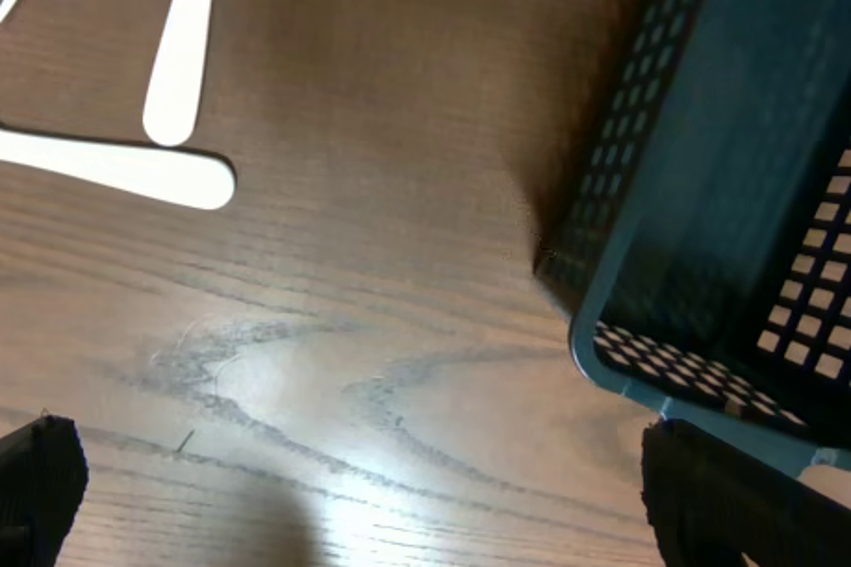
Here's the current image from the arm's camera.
**To push the white handle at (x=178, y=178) off the nearer of the photo's left and right edges, which side of it do I poke, right or left?**
Right.

**If a tag for the gripper must sit beside it facing away from the white handle, should it go on the gripper's right or left side?**
Right.

